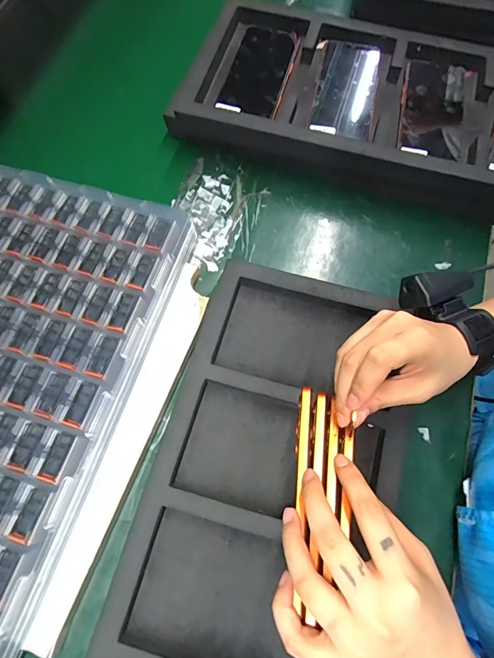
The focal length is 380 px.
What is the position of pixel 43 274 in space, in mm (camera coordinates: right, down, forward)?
(-208, -56, 397)

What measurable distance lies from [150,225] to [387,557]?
1.201 ft

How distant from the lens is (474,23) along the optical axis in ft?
1.55

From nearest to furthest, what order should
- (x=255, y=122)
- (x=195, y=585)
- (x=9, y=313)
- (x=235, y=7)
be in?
(x=195, y=585) < (x=9, y=313) < (x=255, y=122) < (x=235, y=7)

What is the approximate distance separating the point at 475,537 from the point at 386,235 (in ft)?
1.08

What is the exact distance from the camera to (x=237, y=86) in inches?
18.55

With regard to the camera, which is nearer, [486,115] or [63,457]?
[63,457]

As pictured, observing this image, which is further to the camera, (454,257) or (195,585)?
(454,257)

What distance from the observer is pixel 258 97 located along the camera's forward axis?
1.542ft

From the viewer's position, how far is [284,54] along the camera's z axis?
1.623 ft

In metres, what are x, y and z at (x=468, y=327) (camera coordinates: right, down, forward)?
(0.185, -0.001, 0.305)

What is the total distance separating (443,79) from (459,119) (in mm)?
65

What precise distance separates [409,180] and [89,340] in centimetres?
39.2

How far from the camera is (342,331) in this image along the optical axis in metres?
0.40

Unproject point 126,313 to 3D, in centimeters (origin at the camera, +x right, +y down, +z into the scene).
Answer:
(-11.8, -1.5, 37.9)

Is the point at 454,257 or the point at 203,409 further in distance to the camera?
the point at 454,257

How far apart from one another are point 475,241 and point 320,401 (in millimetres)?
316

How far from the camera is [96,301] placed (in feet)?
1.27

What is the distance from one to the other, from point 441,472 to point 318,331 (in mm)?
186

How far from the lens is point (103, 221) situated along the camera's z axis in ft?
1.38

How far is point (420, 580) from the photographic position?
0.709 feet

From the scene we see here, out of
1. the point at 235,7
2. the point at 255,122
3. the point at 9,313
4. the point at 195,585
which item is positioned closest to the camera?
the point at 195,585

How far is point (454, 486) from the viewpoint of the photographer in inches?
14.28
